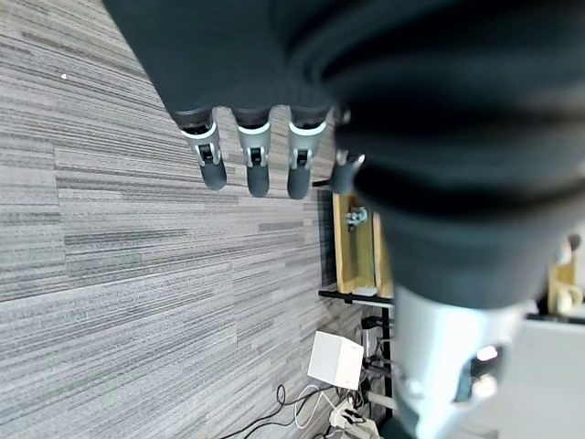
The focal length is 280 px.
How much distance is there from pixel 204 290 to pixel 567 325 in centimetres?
108.5

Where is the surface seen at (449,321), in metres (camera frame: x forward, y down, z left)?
(0.060, 0.018, -0.031)

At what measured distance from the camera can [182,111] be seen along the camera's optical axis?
0.093 metres

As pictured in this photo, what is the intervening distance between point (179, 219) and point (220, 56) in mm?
740

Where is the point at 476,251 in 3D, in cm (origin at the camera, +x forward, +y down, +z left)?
(5.1, 0.3, -3.2)

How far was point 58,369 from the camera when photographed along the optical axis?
0.529 metres

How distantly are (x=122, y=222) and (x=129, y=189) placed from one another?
0.076m

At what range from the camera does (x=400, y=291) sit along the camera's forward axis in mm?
68

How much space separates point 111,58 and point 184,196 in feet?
1.079

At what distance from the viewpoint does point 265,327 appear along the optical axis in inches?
40.31

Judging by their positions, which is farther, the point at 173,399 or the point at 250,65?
the point at 173,399

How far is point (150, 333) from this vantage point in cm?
68.0

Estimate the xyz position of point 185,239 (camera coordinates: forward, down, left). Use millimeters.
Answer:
(760, 7, 307)

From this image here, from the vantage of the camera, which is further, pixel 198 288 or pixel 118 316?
pixel 198 288

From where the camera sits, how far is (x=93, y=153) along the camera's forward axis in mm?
581

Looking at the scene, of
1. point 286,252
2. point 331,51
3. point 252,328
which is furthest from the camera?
point 286,252

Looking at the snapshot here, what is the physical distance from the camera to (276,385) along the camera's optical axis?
42.19 inches

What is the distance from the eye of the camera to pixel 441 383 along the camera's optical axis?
67 millimetres

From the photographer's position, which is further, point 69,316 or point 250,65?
point 69,316

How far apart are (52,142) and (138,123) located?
177 mm

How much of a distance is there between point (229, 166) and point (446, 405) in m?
0.897

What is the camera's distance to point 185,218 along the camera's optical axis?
29.90 inches

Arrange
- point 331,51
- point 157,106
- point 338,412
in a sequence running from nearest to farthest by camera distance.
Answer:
1. point 331,51
2. point 157,106
3. point 338,412
